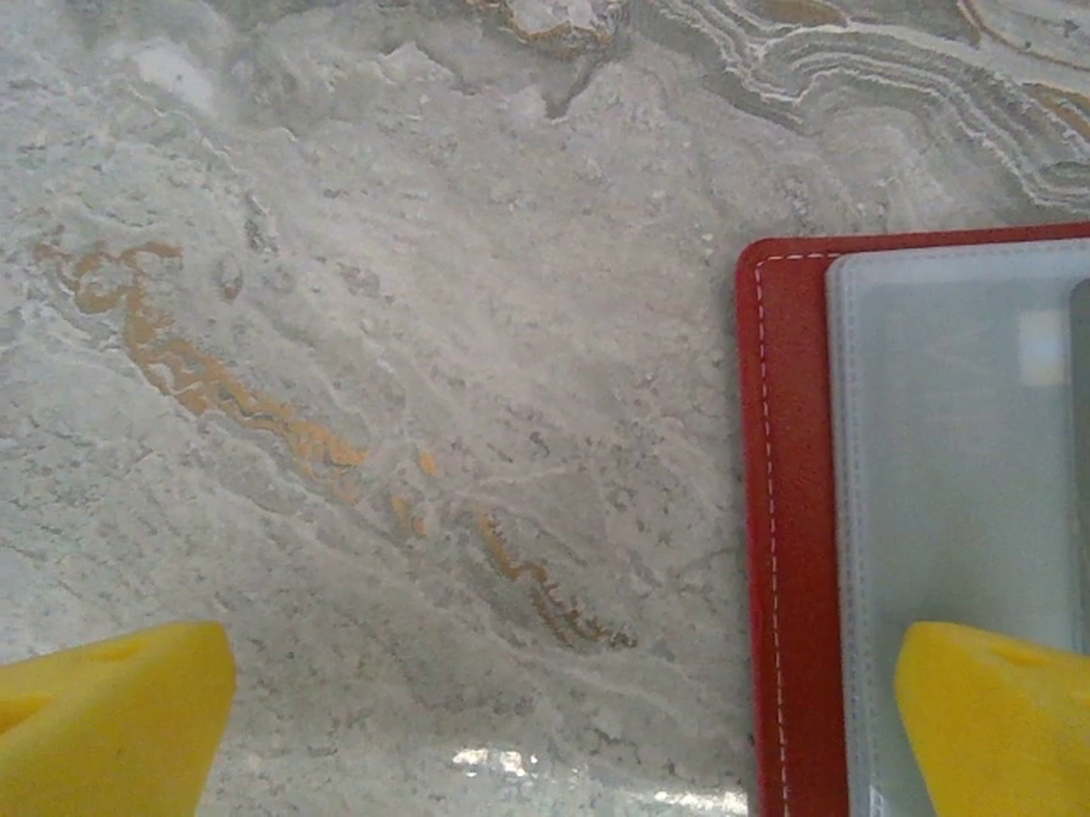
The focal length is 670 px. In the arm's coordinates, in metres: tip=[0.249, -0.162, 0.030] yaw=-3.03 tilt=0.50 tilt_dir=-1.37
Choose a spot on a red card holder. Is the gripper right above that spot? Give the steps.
Red card holder: pixel (780, 271)
Where the gripper would land: (568, 627)
Offset right in the image ~ 0.034 m
Offset up in the image ~ 0.058 m
Image right, in the arm's axes = (cos(yaw), sin(yaw)) = (cos(-3.03), sin(-3.03)) = (-0.994, -0.111)
Image up, in the arm's axes = (-sin(yaw), cos(yaw)) = (0.111, -0.994)
Move = offset right * image right + offset up * image up = 0.034 * (-0.994, -0.111) + 0.058 * (0.111, -0.994) = (-0.027, -0.061) m
Goal = tip + move = (0.249, -0.162) + (-0.027, -0.061) = (0.222, -0.223) m
Distance to move = sqrt((-0.027)**2 + (-0.061)**2) = 0.067 m
Lined up (within 0.02 m)? 0.067 >= 0.02, so no
